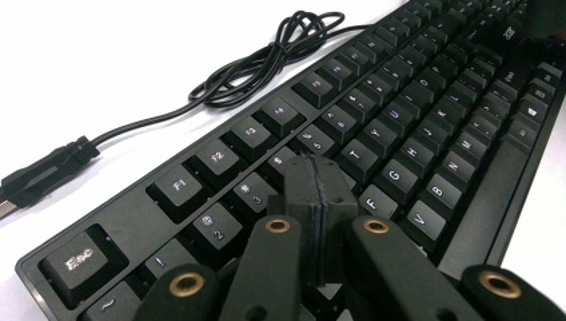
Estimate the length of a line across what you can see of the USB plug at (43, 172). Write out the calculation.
Real span ≈ 1.2 cm
Edges: (37, 162), (52, 189)
Apparent span = √((52 − 37)² + (189 − 162)²) = 31 px
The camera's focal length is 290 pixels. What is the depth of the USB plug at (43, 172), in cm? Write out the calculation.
Depth = focal length × real span ÷ apparent span = 290 × 1.2 ÷ 31 = 11.2 cm
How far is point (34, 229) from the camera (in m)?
0.11
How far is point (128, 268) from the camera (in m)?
0.09
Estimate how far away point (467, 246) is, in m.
0.12
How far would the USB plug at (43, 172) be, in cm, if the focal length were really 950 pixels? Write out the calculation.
Depth = focal length × real span ÷ apparent span = 950 × 1.2 ÷ 31 = 36.8 cm
